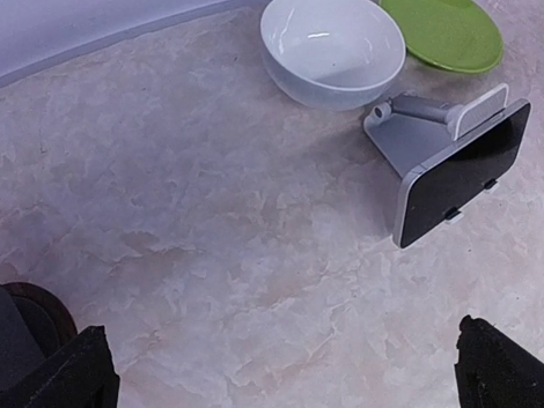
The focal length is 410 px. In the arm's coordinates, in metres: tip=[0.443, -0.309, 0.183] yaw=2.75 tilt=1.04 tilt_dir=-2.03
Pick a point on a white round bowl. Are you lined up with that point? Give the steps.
White round bowl: at (333, 54)
Spot straight below the gripper: (257, 371)
Gap right in the picture ≈ 0.065 m
Gap up in the picture ≈ 0.254 m
Picture right, in the arm's axes = (cos(yaw), sin(yaw)) = (cos(2.75), sin(2.75)) = (-0.924, 0.382)
Picture up, in the arm's axes = (-sin(yaw), cos(yaw)) = (-0.382, -0.924)
Move = gap right * picture right + gap up * picture up = 0.065 * (-0.924, 0.382) + 0.254 * (-0.382, -0.924) = (-0.157, -0.210) m
Target = tip + move = (0.443, -0.309) + (-0.157, -0.210) = (0.286, -0.519) m
Length of the move = sqrt((-0.157)^2 + (-0.210)^2) = 0.262 m
Lined up (within 0.02 m)? 0.262 >= 0.02, so no
